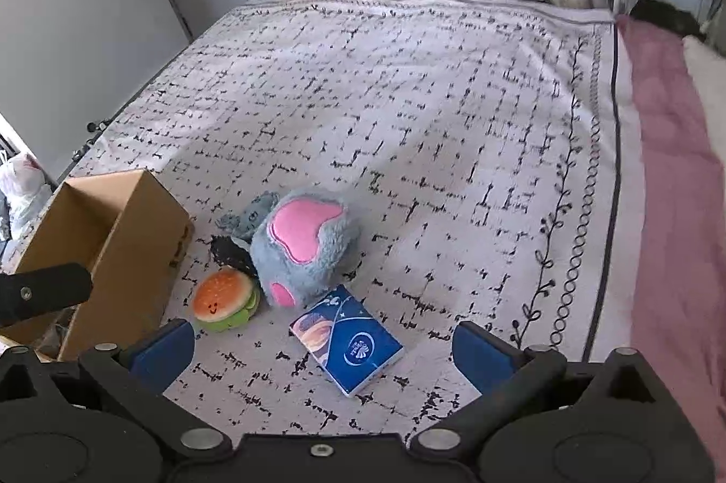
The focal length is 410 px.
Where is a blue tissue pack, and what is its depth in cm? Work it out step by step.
Location: (347, 341)
Edge pixels: (318, 362), (372, 317)
Apparent size = sqrt((372 - 318)**2 + (362 - 317)**2) = 70 px
Real size ~ 5.1 cm
Distance = focal length * real size / apparent size = 410 * 5.1 / 70 = 29.9 cm
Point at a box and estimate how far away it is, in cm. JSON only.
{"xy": [121, 226], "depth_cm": 32.2}
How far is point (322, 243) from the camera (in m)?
0.283
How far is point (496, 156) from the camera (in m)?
0.364
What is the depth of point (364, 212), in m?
0.365
